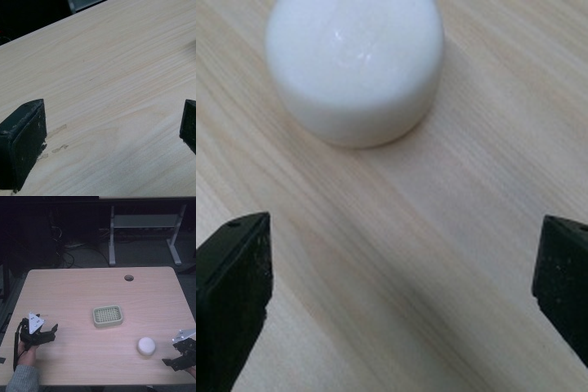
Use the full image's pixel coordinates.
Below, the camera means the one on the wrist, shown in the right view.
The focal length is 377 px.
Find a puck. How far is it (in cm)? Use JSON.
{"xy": [355, 66], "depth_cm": 12.3}
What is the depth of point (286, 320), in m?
0.144
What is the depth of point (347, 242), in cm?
14.9
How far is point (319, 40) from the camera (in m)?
0.126
